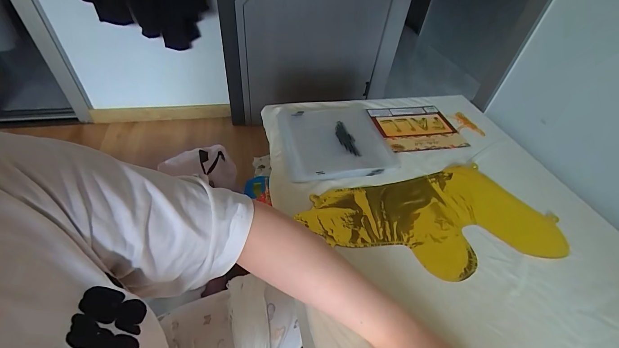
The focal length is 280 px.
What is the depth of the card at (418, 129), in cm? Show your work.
Edges: (367, 109), (469, 145)
Actual span ≈ 26.1 cm
Span in the image = √((469 - 367)² + (145 - 109)²) = 108 px
Distance from the camera = focal length · actual span / span in the image = 280 · 26.1 / 108 = 67.7 cm
